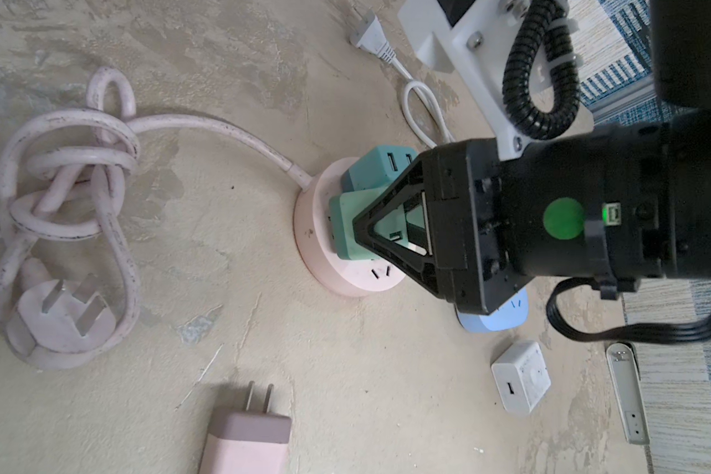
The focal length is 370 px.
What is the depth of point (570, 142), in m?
0.146
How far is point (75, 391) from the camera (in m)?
0.183
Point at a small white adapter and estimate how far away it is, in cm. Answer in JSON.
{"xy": [520, 373], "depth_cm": 38.6}
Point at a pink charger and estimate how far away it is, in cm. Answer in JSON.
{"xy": [247, 445], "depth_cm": 20.6}
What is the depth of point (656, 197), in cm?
12.3
